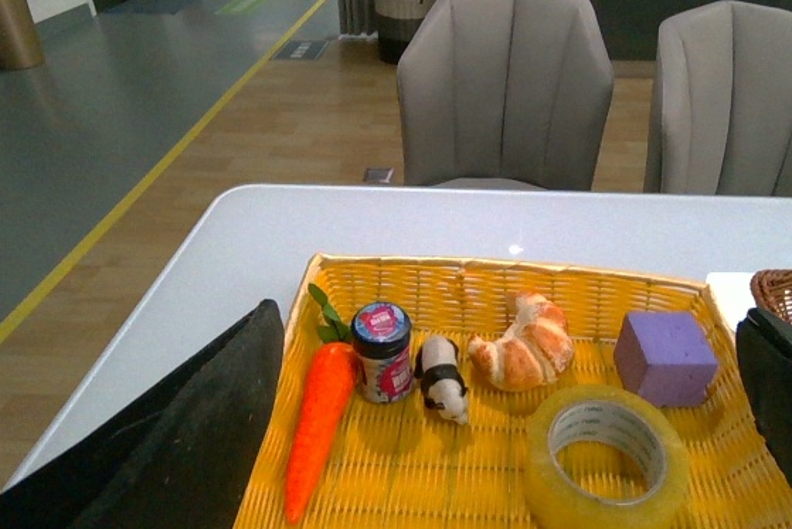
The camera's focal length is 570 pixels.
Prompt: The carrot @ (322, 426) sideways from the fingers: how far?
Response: Taken left-right from the claw, the carrot @ (322, 426) is located 0.107 metres to the left.

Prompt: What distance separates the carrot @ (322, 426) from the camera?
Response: From the viewpoint of this photo, the carrot @ (322, 426) is 0.427 metres away.

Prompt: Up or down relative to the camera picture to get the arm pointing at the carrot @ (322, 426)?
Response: To line up on the carrot @ (322, 426), the camera view shows the gripper should go down.

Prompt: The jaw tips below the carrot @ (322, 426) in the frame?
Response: No.

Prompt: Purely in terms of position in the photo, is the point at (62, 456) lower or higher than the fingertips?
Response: In the photo, the point at (62, 456) appears lower than the fingertips.

